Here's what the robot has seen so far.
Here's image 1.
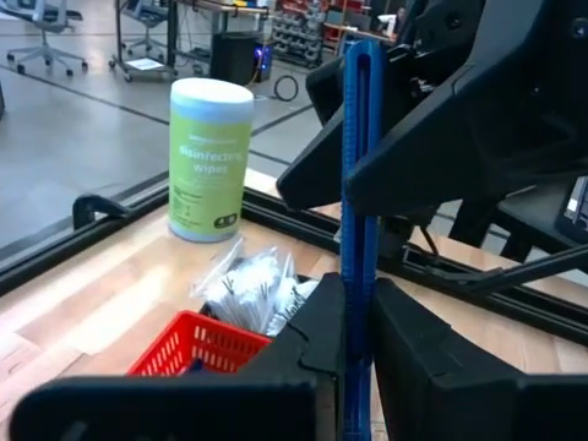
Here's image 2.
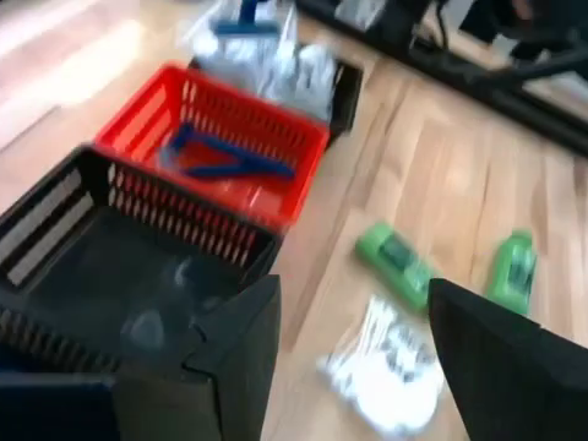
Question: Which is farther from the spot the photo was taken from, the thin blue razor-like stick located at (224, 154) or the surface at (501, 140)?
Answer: The surface at (501, 140)

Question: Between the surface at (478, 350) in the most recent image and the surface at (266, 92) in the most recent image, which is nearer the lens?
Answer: The surface at (478, 350) in the most recent image

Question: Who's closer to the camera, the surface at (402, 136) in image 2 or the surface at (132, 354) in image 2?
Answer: The surface at (132, 354) in image 2

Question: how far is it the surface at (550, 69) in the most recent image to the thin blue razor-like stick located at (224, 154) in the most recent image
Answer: 41.9 cm

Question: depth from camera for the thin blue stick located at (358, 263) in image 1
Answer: 10.0 cm

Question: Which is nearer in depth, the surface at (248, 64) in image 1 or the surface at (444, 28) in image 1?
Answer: The surface at (444, 28) in image 1

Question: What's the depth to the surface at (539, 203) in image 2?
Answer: 45.9 cm

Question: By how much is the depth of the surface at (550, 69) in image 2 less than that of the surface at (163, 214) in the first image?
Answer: 16.3 cm

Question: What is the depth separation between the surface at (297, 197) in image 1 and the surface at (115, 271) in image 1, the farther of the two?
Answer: 37.5 cm

